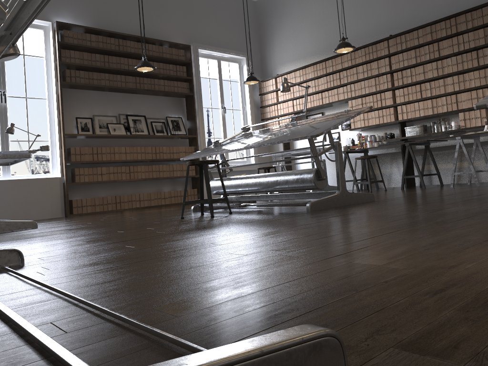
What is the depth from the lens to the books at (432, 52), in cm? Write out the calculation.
Edge pixels: (429, 44), (432, 58)
Actual size across the view ≈ 21.4 cm
Size in the image = √((432 - 429)² + (58 - 44)²) = 14 px
Focal length ≈ 420 px
Depth = focal length × actual size / size in the image = 420 × 21.4 / 14 = 642.0 cm
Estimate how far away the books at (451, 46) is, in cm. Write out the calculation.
Edge pixels: (449, 38), (451, 53)
Actual size across the view ≈ 21.6 cm
Size in the image = √((451 - 449)² + (53 - 38)²) = 15 px
Depth = focal length × actual size / size in the image = 420 × 21.6 / 15 = 604.8 cm
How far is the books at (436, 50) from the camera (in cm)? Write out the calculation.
Edge pixels: (435, 42), (437, 57)
Actual size across the view ≈ 22.0 cm
Size in the image = √((437 - 435)² + (57 - 42)²) = 15 px
Depth = focal length × actual size / size in the image = 420 × 22.0 / 15 = 616.0 cm
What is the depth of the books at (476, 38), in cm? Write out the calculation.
Edge pixels: (476, 30), (476, 46)
Actual size across the view ≈ 22.2 cm
Size in the image = 46 - 30 = 16 px
Depth = focal length × actual size / size in the image = 420 × 22.2 / 16 = 582.8 cm
